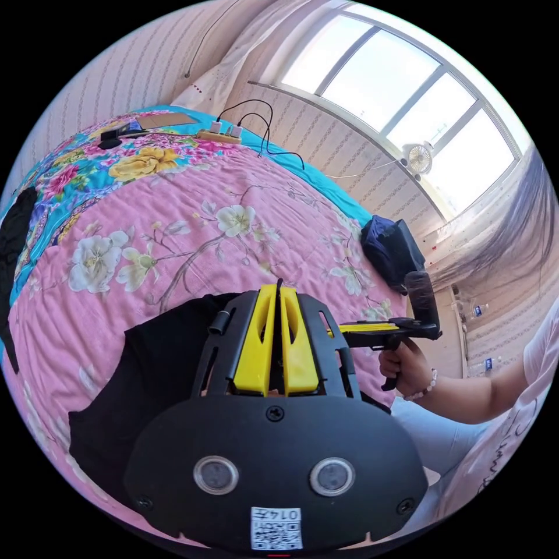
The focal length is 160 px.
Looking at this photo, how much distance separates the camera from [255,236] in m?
0.34

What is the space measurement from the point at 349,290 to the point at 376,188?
120.4 cm

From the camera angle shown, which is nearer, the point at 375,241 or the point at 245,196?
the point at 245,196

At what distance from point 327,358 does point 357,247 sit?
0.52 meters

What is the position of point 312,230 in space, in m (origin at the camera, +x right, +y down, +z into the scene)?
(0.091, -0.158, 0.451)

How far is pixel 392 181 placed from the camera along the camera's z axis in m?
0.96

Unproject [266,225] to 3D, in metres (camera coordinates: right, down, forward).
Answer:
(-0.034, -0.141, 0.370)

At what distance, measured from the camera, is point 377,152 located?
86.2cm

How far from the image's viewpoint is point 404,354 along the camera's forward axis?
180 millimetres

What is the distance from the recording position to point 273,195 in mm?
441

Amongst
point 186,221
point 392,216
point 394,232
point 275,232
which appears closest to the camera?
point 186,221

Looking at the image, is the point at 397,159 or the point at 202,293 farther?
the point at 397,159

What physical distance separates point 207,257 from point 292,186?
43.7 cm

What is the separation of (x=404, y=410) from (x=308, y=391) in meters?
0.55

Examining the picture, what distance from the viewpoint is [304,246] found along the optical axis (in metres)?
0.40

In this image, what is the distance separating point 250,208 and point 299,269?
189 millimetres

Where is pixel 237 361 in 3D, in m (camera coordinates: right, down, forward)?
(-0.020, 0.034, 0.068)

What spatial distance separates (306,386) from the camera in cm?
6.0

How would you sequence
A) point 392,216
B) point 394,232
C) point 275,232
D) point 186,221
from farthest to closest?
point 392,216
point 394,232
point 275,232
point 186,221

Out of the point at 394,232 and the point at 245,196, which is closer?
the point at 245,196

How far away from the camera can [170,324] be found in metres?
0.19

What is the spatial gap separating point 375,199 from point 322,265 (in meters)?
1.21

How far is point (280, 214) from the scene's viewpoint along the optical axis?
1.362 feet
